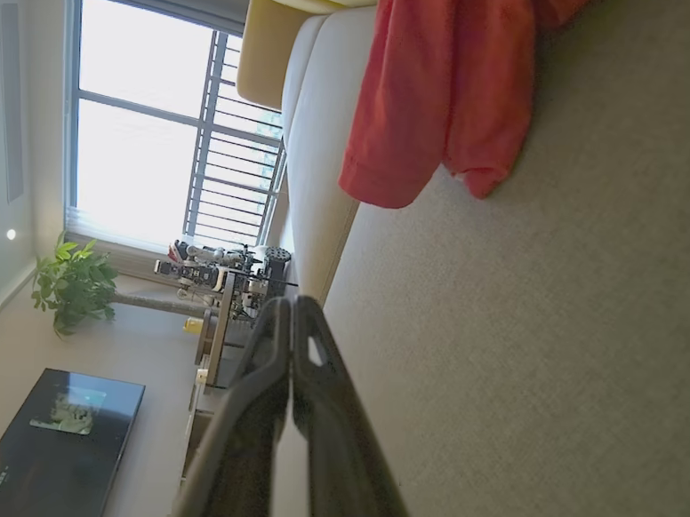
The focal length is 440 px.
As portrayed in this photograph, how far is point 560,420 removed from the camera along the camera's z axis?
0.172 m

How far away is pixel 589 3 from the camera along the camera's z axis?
0.195 meters

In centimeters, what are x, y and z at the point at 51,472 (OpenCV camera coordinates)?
(-172.4, 126.5, 231.5)

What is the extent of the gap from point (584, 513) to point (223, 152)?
418.2 centimetres

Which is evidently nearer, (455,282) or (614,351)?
(614,351)

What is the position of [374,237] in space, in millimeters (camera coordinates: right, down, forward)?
(24, -18, 380)

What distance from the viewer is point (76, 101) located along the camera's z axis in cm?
361.8

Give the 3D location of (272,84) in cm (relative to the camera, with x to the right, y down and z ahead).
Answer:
(-46.6, -111.3, 279.8)

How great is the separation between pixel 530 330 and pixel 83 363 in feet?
11.939

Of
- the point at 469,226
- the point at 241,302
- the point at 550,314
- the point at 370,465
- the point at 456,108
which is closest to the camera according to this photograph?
the point at 370,465

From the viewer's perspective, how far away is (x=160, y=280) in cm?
401.7

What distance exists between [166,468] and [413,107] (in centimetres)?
299.0

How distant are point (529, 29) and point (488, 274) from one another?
0.106 metres

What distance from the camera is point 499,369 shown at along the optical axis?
0.669ft

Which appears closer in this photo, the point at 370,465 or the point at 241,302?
the point at 370,465

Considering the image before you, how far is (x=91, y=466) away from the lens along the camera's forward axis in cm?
241.0

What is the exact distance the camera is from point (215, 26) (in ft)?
11.110

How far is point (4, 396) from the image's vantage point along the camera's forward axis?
265.7 cm

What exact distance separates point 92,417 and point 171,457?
60.2 centimetres

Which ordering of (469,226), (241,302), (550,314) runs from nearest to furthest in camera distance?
(550,314) → (469,226) → (241,302)

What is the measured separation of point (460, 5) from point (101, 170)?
4498mm

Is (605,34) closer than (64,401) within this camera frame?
Yes

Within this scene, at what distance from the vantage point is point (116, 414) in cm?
276.0
